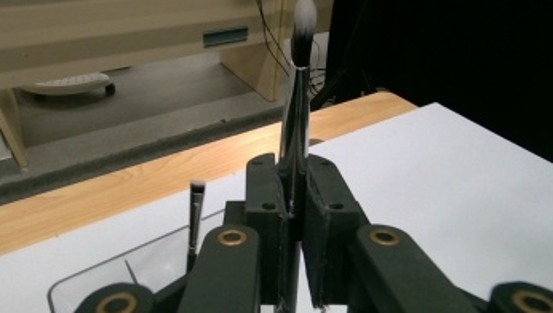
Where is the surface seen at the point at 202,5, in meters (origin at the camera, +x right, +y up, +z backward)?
(-0.291, 0.588, -1.342)

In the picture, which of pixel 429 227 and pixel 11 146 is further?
pixel 11 146

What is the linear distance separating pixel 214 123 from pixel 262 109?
27.6 centimetres

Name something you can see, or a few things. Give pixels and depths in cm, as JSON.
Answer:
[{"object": "thinner brush", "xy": [197, 217], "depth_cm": 22.3}, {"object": "long brush", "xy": [296, 122], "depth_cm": 9.2}]

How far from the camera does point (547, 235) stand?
0.39 meters

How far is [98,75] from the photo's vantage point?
167.6 centimetres

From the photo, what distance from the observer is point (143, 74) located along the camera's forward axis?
196.9 cm

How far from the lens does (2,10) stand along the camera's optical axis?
996 millimetres

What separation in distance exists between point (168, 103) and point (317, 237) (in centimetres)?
177.1

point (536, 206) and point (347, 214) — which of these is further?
point (536, 206)

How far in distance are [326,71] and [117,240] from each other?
1378 mm

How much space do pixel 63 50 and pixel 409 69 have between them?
1279 mm

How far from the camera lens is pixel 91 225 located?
13.41 inches

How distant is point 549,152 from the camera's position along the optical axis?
104.9 cm

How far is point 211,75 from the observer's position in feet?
6.60

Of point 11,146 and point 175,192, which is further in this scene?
point 11,146

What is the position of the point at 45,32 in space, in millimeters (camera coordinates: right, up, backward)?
(-760, 408, -1092)

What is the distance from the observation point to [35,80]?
45.44 inches
